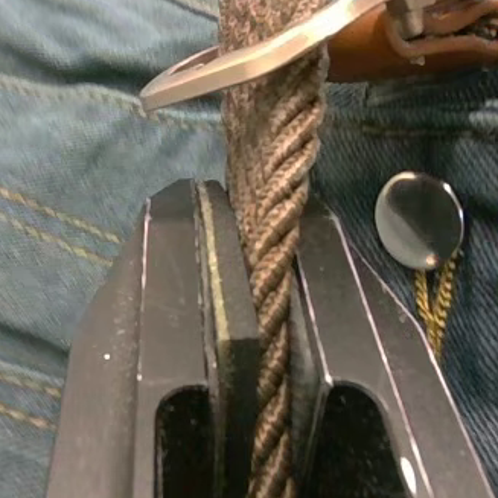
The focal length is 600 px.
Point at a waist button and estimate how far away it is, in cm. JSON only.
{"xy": [419, 220], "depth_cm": 9.3}
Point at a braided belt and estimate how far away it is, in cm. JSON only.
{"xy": [271, 108], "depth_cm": 7.1}
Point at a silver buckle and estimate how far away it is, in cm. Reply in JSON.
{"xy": [314, 32], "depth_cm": 6.6}
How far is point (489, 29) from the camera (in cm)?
8.5
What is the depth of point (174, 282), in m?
0.066
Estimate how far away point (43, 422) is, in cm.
11.5
